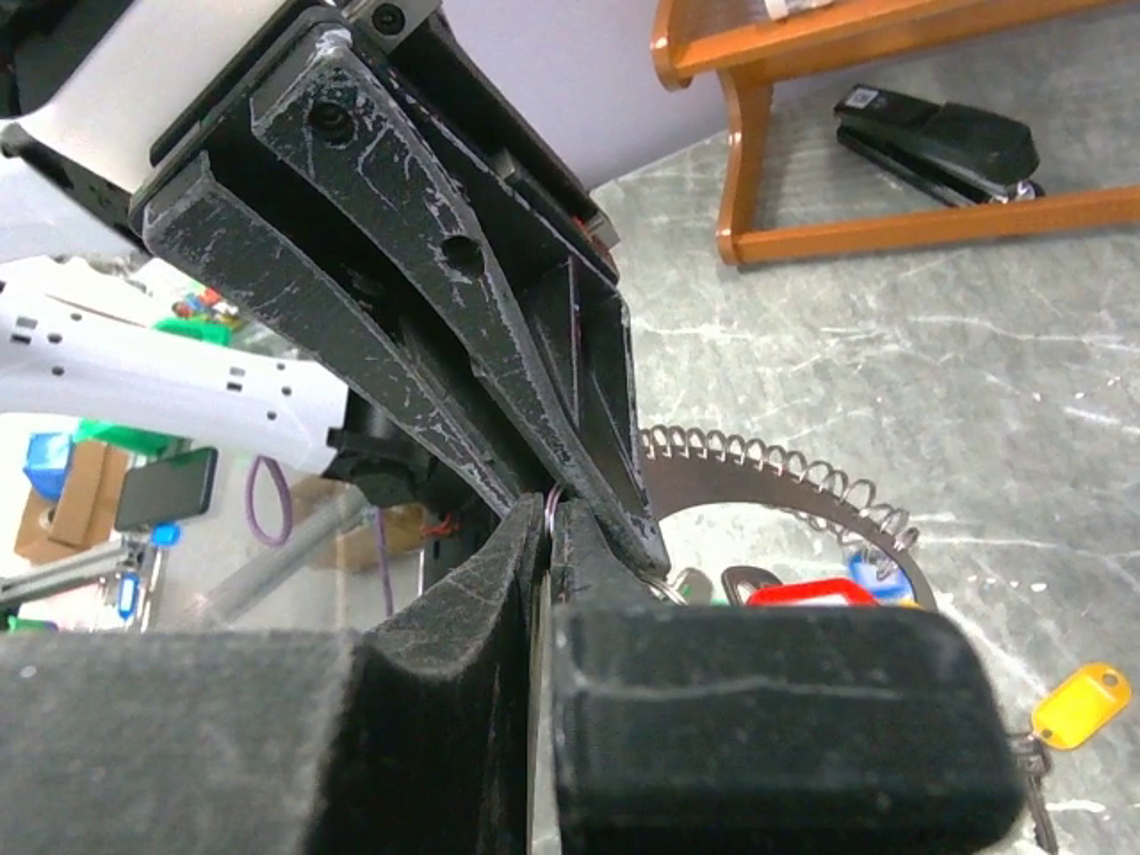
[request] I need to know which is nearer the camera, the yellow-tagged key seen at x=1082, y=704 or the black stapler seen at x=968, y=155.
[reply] The closer one is the yellow-tagged key.
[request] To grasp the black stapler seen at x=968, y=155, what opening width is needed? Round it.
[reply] 6 centimetres, roughly.
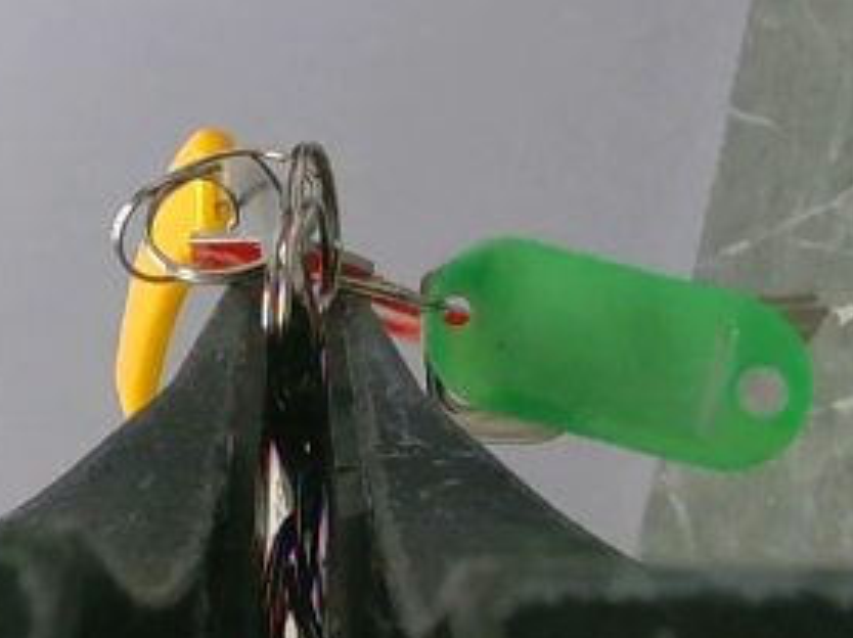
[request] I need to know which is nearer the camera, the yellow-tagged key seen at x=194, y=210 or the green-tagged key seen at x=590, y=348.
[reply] The closer one is the green-tagged key.
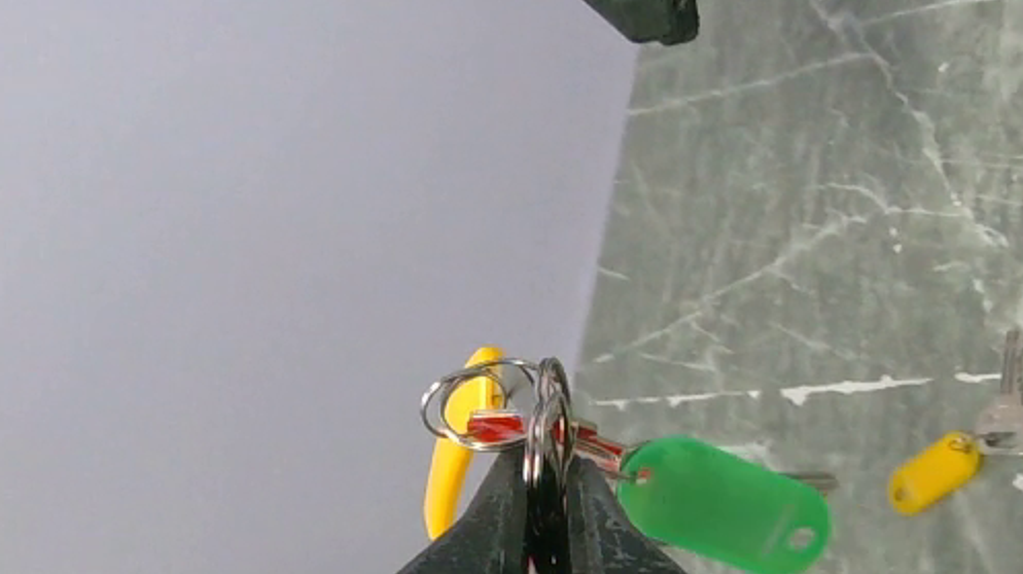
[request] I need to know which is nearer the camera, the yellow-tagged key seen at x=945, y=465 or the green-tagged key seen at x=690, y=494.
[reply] The closer one is the green-tagged key.
